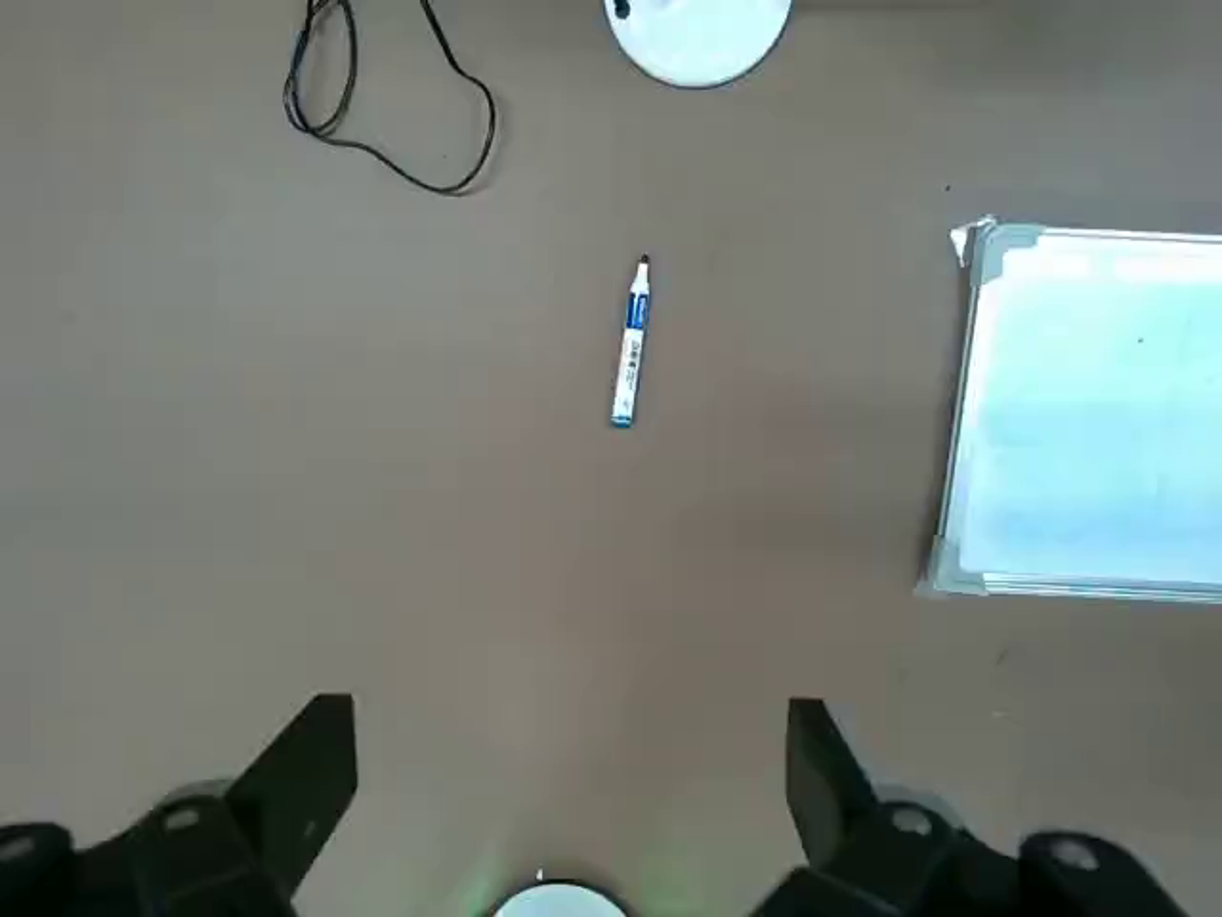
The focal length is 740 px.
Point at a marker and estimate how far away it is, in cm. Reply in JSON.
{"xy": [638, 295], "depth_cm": 58.1}
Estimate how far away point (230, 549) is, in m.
0.642
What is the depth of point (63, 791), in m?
0.695
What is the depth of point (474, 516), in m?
0.629
